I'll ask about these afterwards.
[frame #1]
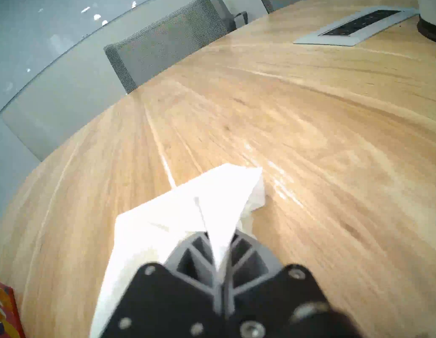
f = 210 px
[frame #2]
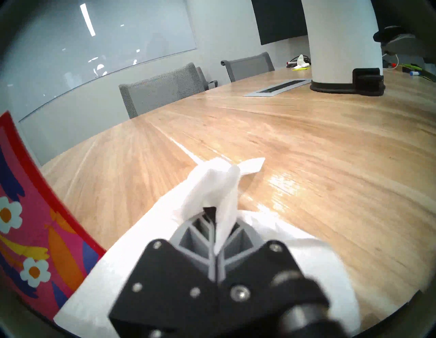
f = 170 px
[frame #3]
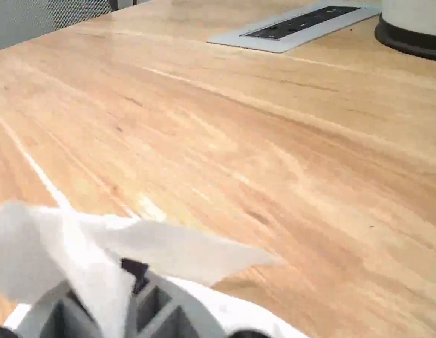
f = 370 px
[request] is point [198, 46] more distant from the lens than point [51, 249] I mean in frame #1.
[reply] yes
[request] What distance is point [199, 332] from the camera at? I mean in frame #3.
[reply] About 3.3 inches.
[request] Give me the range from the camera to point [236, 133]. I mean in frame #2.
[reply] 9.8 inches or so.
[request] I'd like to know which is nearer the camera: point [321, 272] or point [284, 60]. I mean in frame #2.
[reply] Closer: point [321, 272]
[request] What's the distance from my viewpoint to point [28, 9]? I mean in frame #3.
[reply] About 30.8 inches from the camera.
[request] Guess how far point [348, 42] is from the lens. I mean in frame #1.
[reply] 9.5 inches.
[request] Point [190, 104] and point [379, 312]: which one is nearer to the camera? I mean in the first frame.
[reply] point [379, 312]
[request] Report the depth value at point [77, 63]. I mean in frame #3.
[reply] I'd say 18.7 inches.
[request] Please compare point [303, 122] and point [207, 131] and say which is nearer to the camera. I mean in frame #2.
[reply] Should be point [303, 122].
